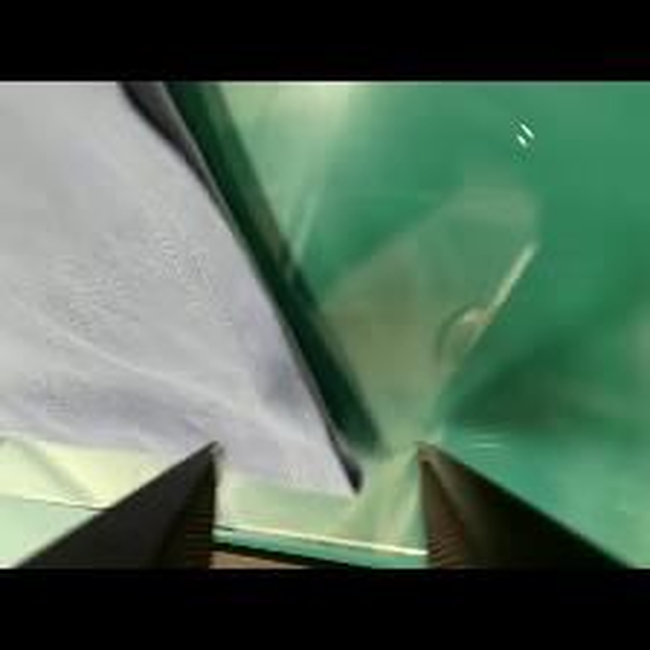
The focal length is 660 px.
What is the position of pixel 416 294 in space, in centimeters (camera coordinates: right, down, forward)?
(2.8, -1.4, 13.8)

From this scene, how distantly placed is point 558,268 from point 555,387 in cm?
3.4

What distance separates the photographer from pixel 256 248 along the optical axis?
14.3 centimetres

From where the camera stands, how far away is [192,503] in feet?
0.444

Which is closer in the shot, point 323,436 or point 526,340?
point 526,340

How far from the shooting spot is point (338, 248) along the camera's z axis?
135 mm

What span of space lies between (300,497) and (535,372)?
0.103 metres

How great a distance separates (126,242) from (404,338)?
0.068m

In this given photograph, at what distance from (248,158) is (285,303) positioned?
1.49 inches

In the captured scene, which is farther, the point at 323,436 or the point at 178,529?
the point at 323,436

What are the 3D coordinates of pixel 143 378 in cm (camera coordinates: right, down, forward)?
(-4.1, 0.5, 19.7)

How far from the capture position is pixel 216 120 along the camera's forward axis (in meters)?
0.121

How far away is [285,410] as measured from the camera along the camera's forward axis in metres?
0.186

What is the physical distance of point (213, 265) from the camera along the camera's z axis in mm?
151

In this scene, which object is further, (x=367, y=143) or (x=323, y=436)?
(x=323, y=436)

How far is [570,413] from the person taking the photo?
150 mm

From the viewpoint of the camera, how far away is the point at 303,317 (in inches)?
6.09

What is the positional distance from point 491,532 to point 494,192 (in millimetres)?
63

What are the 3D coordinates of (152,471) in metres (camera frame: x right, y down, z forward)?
(-0.048, 0.041, 0.245)

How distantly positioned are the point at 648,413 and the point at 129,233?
0.394 ft

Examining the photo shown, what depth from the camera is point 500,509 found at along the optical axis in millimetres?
130
